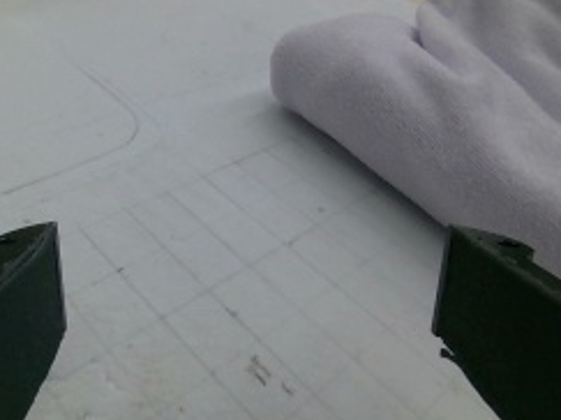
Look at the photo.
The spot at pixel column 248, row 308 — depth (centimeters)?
16.4 centimeters
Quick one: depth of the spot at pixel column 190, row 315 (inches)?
6.1 inches
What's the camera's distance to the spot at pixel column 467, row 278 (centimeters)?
9.9 centimeters
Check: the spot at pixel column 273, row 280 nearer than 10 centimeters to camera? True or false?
false
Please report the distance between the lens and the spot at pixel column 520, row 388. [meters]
0.084 meters
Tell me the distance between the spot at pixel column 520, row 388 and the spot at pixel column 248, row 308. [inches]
3.7 inches
